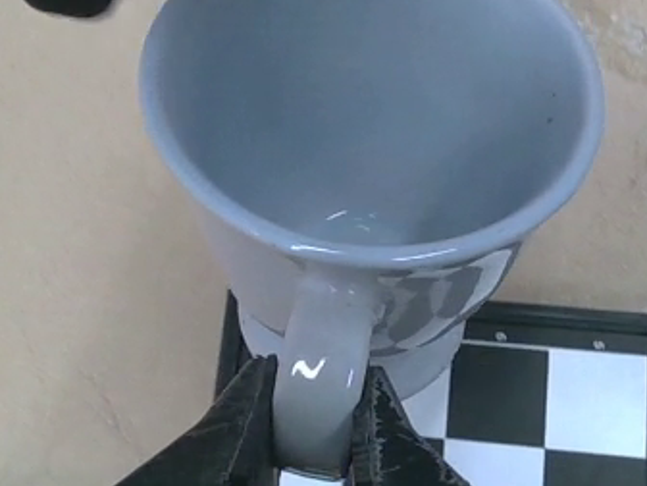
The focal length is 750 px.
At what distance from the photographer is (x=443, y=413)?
0.886 feet

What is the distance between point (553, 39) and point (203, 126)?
74 mm

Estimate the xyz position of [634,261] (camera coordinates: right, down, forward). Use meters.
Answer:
(0.124, 0.007, 0.294)

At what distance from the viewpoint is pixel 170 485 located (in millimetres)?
87

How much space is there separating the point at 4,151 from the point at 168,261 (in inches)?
3.65

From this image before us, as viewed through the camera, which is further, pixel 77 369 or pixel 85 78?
pixel 85 78

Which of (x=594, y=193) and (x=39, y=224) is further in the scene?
(x=39, y=224)

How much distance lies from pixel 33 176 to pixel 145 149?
2.01 inches

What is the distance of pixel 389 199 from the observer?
19.4 centimetres

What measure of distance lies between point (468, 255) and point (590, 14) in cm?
24.3

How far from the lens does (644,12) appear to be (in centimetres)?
31.7

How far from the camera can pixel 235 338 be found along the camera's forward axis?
28.6 centimetres

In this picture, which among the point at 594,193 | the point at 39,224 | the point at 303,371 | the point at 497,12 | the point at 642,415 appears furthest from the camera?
the point at 39,224

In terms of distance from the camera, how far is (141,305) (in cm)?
31.5

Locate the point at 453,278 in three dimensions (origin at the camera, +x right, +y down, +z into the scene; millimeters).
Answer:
(22, 6, 126)

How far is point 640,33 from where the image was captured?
0.32 metres

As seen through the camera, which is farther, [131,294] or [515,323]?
[131,294]

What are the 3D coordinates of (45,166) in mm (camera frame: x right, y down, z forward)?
(-122, -33, 335)

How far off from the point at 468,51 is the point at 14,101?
0.25 metres

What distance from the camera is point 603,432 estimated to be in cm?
26.2

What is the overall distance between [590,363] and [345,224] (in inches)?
4.88

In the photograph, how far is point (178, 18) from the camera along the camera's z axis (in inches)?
5.79

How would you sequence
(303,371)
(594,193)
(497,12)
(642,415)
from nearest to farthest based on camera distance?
1. (303,371)
2. (497,12)
3. (642,415)
4. (594,193)
